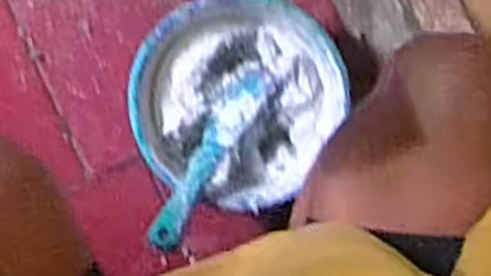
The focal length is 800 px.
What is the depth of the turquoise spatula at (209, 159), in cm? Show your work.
Edge pixels: (260, 71), (154, 247)
Physical span ≈ 19.4 cm
Apparent span = √((260 − 154)² + (247 − 71)²) = 205 px
Distance = focal length × physical span / apparent span = 800 × 19.4 / 205 = 75.7 cm
